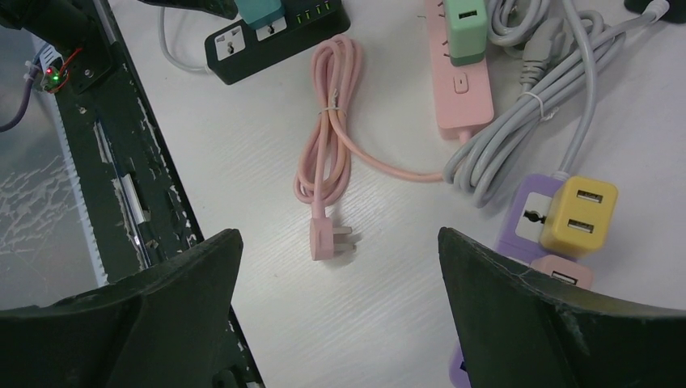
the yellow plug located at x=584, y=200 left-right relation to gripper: right
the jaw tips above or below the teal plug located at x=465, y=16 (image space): below
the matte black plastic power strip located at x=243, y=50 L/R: left
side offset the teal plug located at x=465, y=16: right 92 mm
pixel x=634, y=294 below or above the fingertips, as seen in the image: below
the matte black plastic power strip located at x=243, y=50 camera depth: 365 mm
